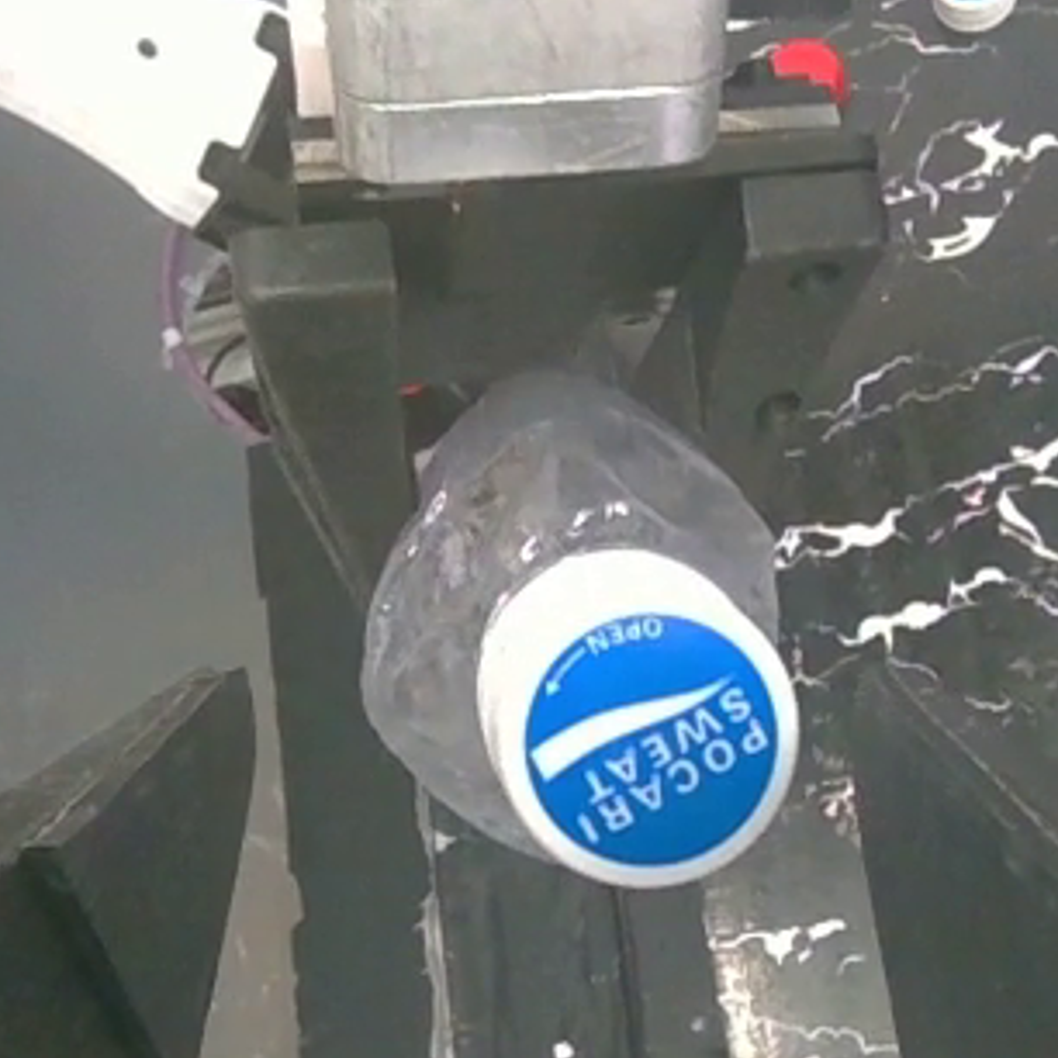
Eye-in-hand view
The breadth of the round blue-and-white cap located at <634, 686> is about 3.2 cm.
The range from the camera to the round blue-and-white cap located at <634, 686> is 13.7 cm.
